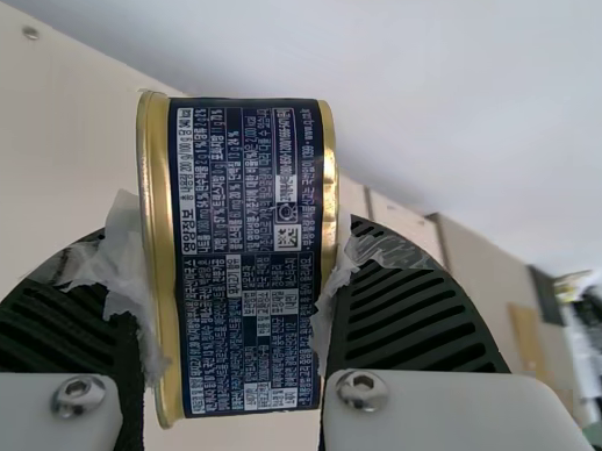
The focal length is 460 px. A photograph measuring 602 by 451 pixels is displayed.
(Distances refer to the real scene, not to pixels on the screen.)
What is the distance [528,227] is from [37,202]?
44.51 inches

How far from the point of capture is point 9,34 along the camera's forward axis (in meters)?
0.401

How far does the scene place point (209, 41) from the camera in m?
0.534

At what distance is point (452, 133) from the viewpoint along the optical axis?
75.7 cm

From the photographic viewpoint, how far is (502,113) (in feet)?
2.330

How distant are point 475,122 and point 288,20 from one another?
1.205 ft

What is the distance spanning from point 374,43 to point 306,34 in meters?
0.090

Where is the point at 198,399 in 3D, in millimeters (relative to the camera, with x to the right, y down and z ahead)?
(-26, 44, 116)

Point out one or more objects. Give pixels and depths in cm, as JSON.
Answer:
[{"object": "can", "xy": [246, 258], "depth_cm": 10.9}]

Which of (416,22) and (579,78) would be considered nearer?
(416,22)

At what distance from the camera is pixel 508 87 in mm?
655

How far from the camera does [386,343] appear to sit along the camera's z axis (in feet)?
0.283

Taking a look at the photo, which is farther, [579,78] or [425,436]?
[579,78]

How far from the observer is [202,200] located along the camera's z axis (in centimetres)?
10.4

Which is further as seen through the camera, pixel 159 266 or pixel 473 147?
pixel 473 147

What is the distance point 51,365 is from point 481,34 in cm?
61.2

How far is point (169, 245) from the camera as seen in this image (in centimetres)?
10.4

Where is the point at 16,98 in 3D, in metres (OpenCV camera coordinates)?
(-0.257, -0.115, 0.390)
